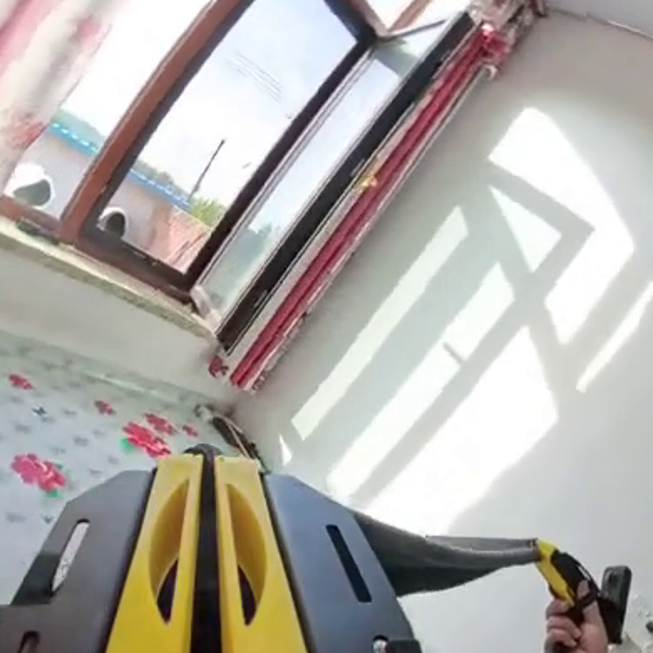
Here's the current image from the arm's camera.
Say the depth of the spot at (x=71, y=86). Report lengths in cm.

113.4 cm

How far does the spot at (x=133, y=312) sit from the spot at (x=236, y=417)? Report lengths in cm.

77.4 cm

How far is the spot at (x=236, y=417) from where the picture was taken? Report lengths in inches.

85.5 in

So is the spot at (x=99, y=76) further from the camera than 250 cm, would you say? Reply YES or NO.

NO

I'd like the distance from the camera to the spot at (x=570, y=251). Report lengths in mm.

1595 mm

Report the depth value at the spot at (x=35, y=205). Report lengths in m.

1.469 m

